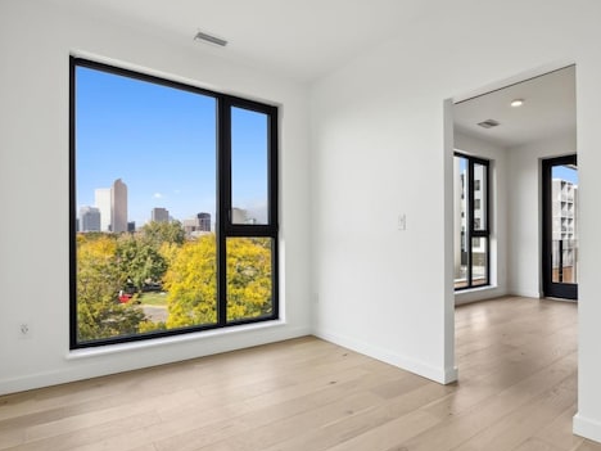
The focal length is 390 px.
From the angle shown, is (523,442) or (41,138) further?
(41,138)

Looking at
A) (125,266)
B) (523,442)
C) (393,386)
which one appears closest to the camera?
(523,442)

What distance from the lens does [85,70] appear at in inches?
124

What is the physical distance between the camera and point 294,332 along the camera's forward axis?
3.86 metres

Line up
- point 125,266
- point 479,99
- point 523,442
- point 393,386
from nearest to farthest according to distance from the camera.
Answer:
point 523,442, point 393,386, point 125,266, point 479,99

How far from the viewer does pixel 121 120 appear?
10.8 ft

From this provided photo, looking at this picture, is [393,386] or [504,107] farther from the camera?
[504,107]

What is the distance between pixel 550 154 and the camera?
5.82 m

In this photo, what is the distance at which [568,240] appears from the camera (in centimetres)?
588

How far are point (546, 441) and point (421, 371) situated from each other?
3.25ft

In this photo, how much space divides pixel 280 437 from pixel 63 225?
6.90 ft

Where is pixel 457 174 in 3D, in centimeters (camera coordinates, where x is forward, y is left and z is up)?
(596, -252, 82)

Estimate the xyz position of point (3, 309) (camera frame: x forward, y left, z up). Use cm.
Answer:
(267, 190, -54)

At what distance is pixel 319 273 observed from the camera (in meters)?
3.90

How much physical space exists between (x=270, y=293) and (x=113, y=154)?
6.05 feet

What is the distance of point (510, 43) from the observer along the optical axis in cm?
222

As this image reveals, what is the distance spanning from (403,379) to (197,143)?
8.69 feet

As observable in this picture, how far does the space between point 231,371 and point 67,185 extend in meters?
1.78

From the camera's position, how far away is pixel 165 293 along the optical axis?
3396 millimetres

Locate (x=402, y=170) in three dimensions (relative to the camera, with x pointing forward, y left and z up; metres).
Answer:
(2.95, -0.80, 0.43)

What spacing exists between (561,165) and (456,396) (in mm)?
5207

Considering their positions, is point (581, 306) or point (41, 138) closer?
point (581, 306)

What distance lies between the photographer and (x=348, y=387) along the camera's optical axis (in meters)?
2.56
